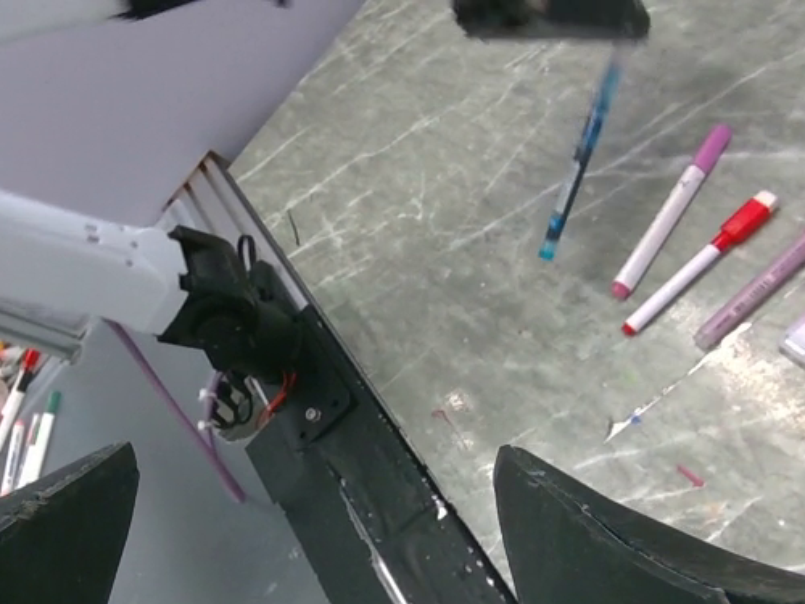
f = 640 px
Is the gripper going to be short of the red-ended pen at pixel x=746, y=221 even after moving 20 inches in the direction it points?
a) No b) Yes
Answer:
a
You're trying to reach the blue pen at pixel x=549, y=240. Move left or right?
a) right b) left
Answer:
a
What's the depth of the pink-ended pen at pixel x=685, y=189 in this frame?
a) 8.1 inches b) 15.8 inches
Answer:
b
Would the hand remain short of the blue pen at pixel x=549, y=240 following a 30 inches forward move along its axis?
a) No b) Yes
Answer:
a
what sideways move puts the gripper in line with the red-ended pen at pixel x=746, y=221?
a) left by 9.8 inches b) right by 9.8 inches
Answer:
b
